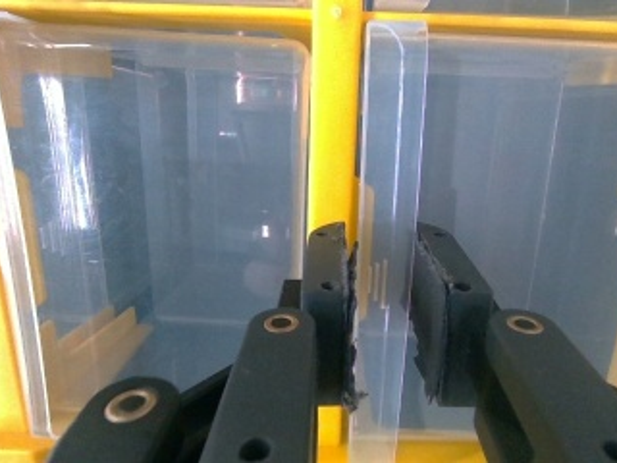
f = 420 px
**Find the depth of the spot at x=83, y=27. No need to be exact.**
9 centimetres

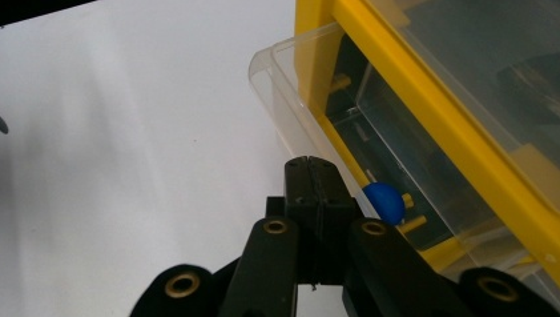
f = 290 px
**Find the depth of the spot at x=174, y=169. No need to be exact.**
22 centimetres

